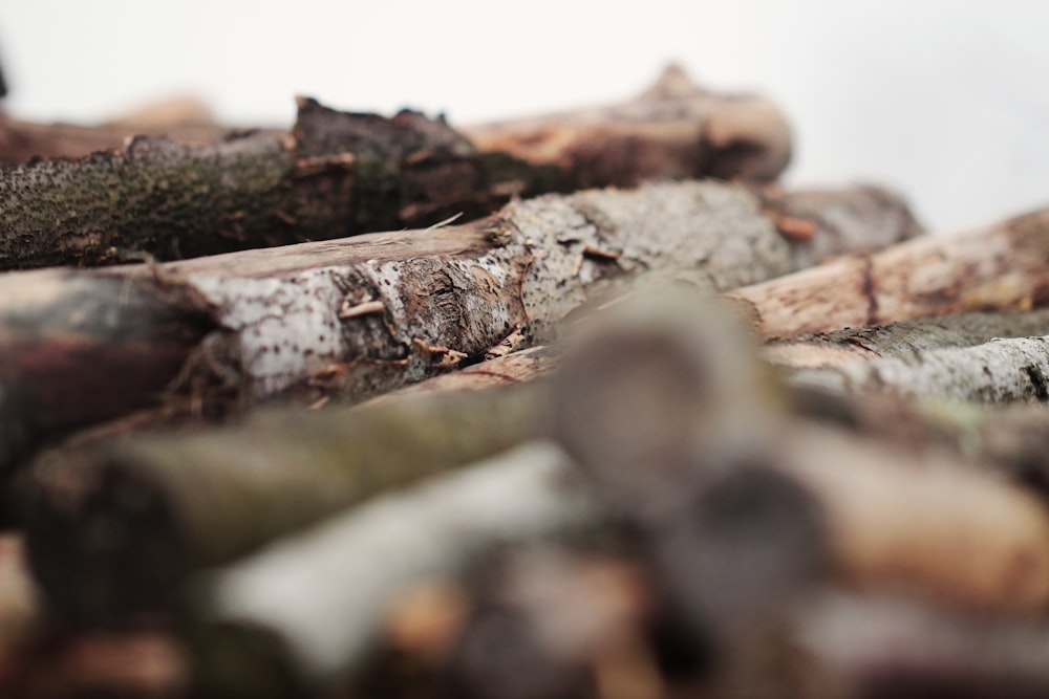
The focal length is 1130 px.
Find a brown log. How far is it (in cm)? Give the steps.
Position in the image: (237, 492)
Edges: (31, 554), (539, 403)
Size in the image = √((539 − 31)² + (554 − 403)²) = 530 px
Actual size ≈ 19.0 cm
Distance from the camera = focal length × actual size ÷ size in the image = 1130 × 19.0 ÷ 530 = 40.5 cm
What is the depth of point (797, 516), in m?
0.38
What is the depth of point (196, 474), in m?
0.40
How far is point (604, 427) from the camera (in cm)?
41.6
